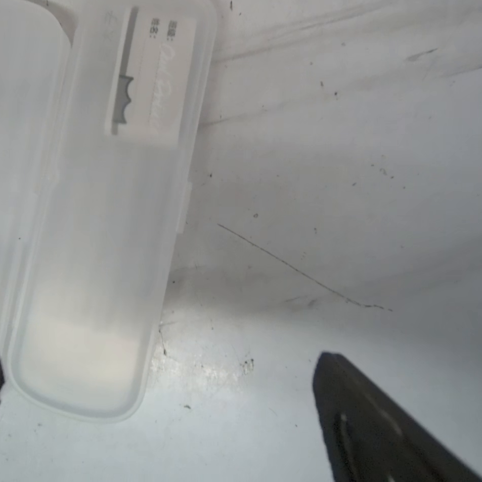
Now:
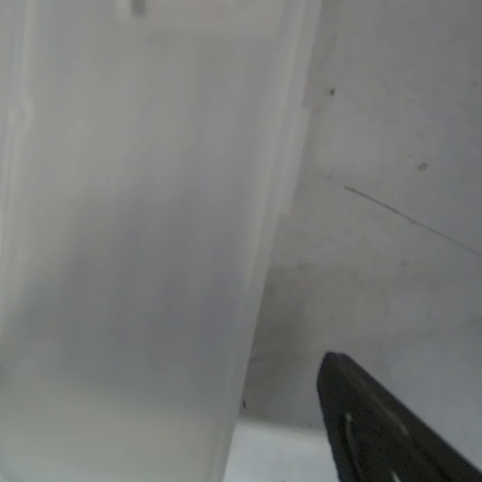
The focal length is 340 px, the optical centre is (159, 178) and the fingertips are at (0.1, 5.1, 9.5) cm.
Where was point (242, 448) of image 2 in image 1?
[163, 381]
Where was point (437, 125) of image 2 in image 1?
[261, 195]
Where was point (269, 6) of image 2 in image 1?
[176, 135]
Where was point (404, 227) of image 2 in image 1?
[249, 247]
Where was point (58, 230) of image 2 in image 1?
[66, 238]
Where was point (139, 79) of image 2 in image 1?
[113, 164]
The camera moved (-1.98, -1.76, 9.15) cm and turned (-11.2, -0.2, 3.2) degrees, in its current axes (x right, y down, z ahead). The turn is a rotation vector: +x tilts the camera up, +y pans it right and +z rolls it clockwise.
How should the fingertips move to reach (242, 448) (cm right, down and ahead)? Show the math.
Same point in image 1: (163, 381)
Lens distortion: small
Without the rotation = (163, 381) rotated by (11.2, 0.2, -3.2) degrees = (172, 299)
Disparity in y = 299 − 448 = -149 px
Pixels from centre = 299 − 178 = 121 px
Depth = (focal length × move down − pixels from centre × move ahead) ÷ disparity = (340 × (-1.76) − 121 × 9.15) ÷ (-149) = (-598.4 − 1107.15) ÷ (-149) = -1705.55 ÷ (-149) = 11.4 cm
Right of the camera ≈ 2.8 cm
Down from the camera ≈ 8.4 cm
Offset = (right, down, depth) − fingertips = (2.8, 8.4, 11.4) − (0.1, 5.1, 9.5) = (2.7, 3.3, 1.9) cm
Between the fingers? no
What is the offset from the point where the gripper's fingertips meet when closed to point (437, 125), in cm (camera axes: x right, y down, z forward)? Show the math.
Same point in image 1: (261, 195)
Lens distortion: small
Without the rotation = (261, 195) rotated by (11.2, 0.2, -3.2) degrees = (262, 122)
Disparity in x = 262 − 437 = -175 px
Pixels from centre = 262 − 159 = 103 px
Depth = (focal length × move right − pixels from centre × move ahead) ÷ disparity = (340 × (-1.98) − 103 × 9.15) ÷ (-175) = (-673.2 − 942.45) ÷ (-175) = -1615.65 ÷ (-175) = 9.2 cm
Right of the camera = (x − centre x) × depth ÷ focal length = (437 − 159) × 9.2 ÷ 340 = 7.5 cm
Down from the camera = (y − centre y) × depth ÷ focal length = (125 − 178) × 9.2 ÷ 340 = -1.4 cm
Offset = (right, down, depth) − fingertips = (7.5, -1.4, 9.2) − (0.1, 5.1, 9.5) = (7.4, -6.5, -0.3) cm
Between the fingers? no
